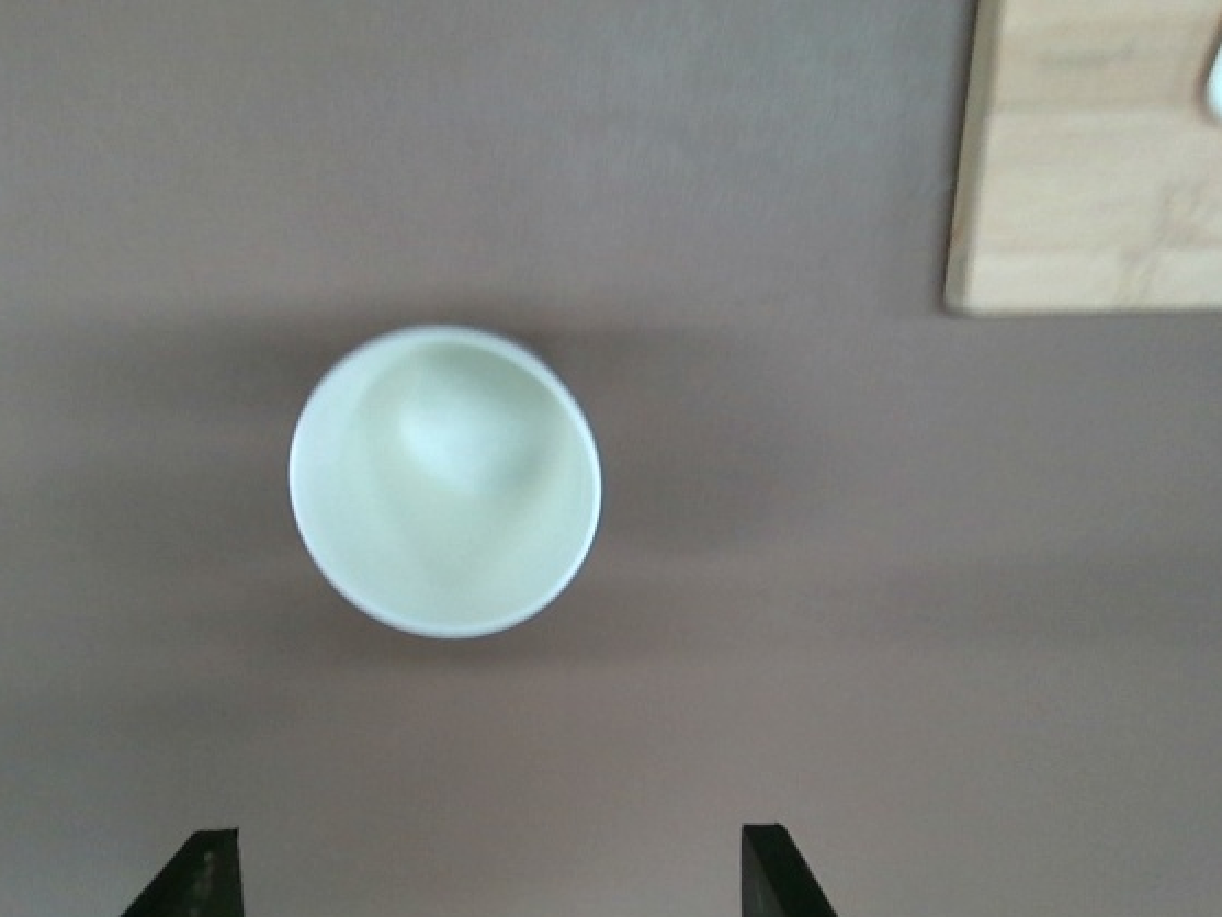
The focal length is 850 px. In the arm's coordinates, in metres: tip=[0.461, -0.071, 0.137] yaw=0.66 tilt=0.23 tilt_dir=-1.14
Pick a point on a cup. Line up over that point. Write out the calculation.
Cup: pixel (442, 455)
Where the gripper would land: (531, 569)
Offset right in the picture ≈ -0.028 m
Offset up in the picture ≈ 0.043 m
Picture right, in the arm's axes = (cos(yaw), sin(yaw)) = (cos(0.66), sin(0.66)) = (0.790, 0.613)
Picture up, in the arm's axes = (-sin(yaw), cos(yaw)) = (-0.613, 0.790)
Move = offset right * picture right + offset up * picture up = -0.028 * (0.790, 0.613) + 0.043 * (-0.613, 0.790) = (-0.048, 0.017) m
Target = tip + move = (0.461, -0.071) + (-0.048, 0.017) = (0.413, -0.054) m
Distance to move = sqrt((-0.048)^2 + 0.017^2) = 0.051 m
Lined up before moving (within 0.02 m)? 0.051 >= 0.02, so no
